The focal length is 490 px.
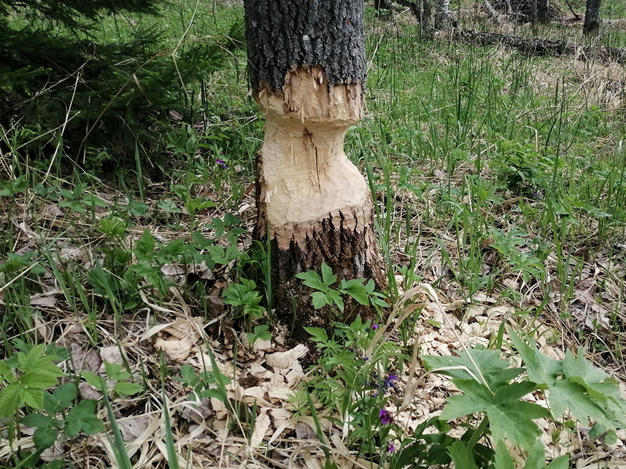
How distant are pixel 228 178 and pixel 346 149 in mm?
781

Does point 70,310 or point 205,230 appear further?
point 205,230

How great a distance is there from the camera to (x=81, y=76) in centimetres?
249

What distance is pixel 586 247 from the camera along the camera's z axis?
246cm

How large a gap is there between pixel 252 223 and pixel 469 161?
139cm

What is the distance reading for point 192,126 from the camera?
115 inches

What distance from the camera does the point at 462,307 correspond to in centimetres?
202

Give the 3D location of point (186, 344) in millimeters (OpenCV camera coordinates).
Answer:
(-453, 396, 1755)

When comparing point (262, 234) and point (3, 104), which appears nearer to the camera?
point (262, 234)

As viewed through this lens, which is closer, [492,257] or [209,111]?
[492,257]

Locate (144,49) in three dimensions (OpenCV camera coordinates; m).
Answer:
(-0.97, -1.07, 2.83)

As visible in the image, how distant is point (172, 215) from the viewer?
2476 mm

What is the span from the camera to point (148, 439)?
144 centimetres

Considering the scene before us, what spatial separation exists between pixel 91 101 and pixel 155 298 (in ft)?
3.99

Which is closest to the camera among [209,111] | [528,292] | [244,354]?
[244,354]

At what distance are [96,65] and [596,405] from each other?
2669 mm

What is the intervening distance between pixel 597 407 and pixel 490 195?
1654mm

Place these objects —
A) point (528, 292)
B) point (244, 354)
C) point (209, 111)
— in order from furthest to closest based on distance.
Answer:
point (209, 111)
point (528, 292)
point (244, 354)

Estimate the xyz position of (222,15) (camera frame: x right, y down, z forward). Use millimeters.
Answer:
(-1683, -4061, 9054)

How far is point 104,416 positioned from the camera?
4.73 ft

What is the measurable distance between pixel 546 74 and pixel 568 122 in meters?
2.45

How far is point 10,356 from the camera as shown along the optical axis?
1.56 meters

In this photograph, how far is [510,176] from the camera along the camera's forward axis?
2.90 meters
